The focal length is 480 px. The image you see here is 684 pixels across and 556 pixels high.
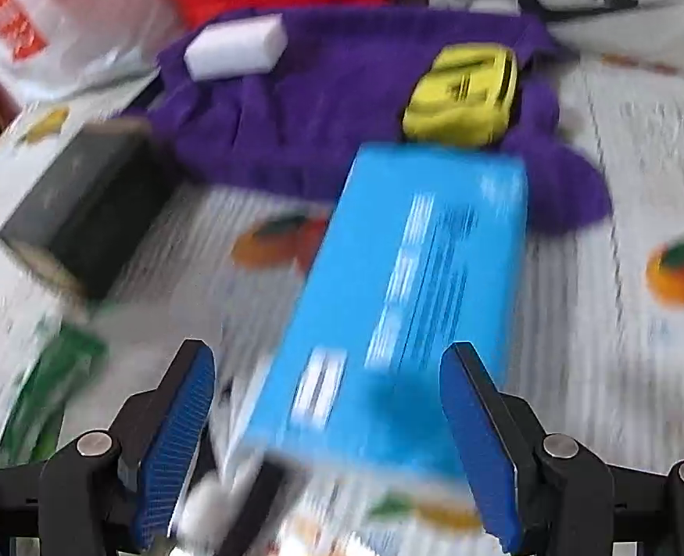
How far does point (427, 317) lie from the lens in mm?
181

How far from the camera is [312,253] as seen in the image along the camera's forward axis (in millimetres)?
287

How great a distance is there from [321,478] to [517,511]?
0.156m

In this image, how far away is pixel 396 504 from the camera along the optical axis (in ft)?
0.642

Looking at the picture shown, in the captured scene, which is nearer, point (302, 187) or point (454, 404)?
point (454, 404)

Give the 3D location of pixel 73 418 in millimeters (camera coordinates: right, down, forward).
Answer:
(-136, 76, 213)

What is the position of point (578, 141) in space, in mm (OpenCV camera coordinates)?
(163, -89, 293)

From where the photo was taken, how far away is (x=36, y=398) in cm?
22.7

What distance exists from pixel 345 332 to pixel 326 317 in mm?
11

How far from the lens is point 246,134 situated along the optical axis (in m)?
0.350

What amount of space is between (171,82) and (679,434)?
460 millimetres

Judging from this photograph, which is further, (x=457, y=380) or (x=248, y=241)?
(x=248, y=241)

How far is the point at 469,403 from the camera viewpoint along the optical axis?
0.321 ft

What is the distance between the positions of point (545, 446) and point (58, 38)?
0.545 metres

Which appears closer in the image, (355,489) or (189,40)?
(355,489)

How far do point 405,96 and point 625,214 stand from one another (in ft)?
0.616

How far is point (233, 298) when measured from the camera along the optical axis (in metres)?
0.281

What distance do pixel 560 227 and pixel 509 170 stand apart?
6.3cm

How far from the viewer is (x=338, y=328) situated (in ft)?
0.615

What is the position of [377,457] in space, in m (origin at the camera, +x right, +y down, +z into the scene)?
(0.012, 0.062, 0.158)

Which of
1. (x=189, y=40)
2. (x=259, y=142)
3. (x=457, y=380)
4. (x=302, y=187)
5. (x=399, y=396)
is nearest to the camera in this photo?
(x=457, y=380)

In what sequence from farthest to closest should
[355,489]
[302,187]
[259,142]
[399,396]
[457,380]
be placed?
[259,142], [302,187], [355,489], [399,396], [457,380]

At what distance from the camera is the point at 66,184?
0.280 meters
